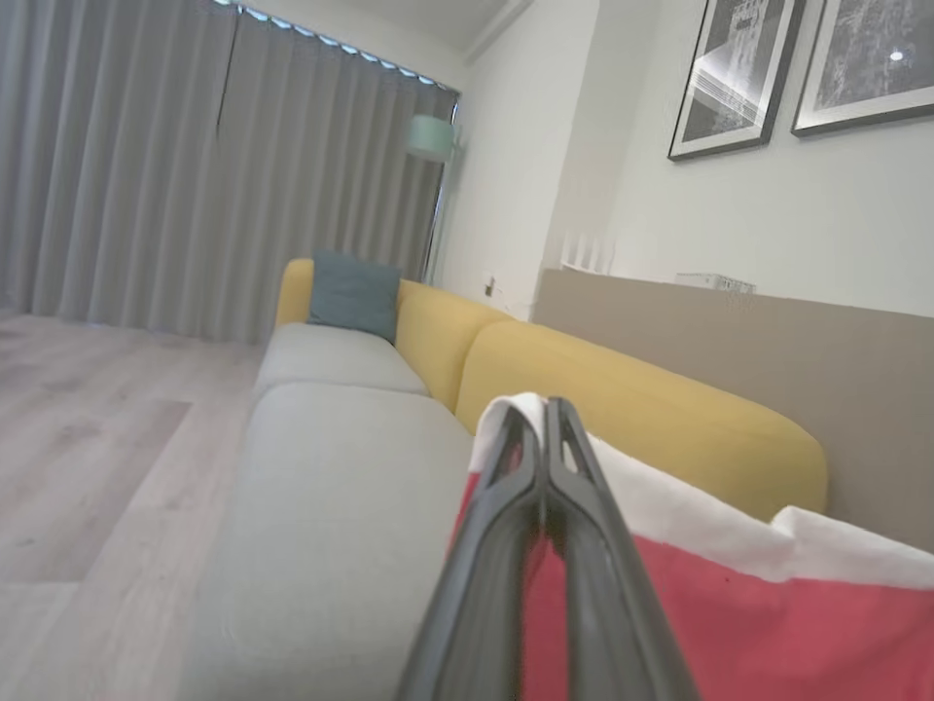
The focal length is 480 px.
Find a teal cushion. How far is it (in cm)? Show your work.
Position in the image: (354, 292)
Endpoints: (312, 285), (396, 306)
Size in the image = sqrt((396 - 312)^2 + (306 - 285)^2) = 87 px
Actual size: about 44.8 cm
Distance = focal length * actual size / size in the image = 480 * 44.8 / 87 = 247.2 cm
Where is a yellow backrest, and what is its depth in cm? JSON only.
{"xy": [645, 408], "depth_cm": 85.4}
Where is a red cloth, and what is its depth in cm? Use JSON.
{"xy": [771, 633], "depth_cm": 20.4}
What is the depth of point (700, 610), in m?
0.198
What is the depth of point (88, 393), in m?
1.831
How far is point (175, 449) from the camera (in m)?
1.571
